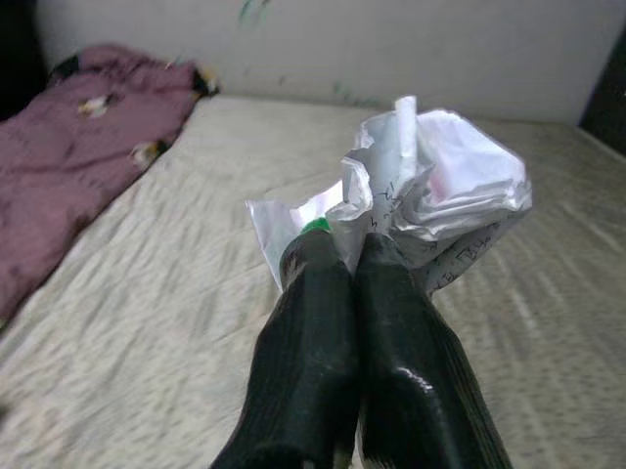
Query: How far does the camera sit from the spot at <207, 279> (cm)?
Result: Roughly 61 centimetres.
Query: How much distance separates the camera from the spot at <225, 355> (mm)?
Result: Roughly 504 millimetres from the viewpoint.
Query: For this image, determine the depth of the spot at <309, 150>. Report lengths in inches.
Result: About 40 inches from the camera.
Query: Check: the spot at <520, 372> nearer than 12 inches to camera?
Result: No.
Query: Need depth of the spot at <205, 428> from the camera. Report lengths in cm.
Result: Maybe 43 centimetres.
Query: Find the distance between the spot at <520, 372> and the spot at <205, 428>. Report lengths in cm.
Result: ~39 centimetres
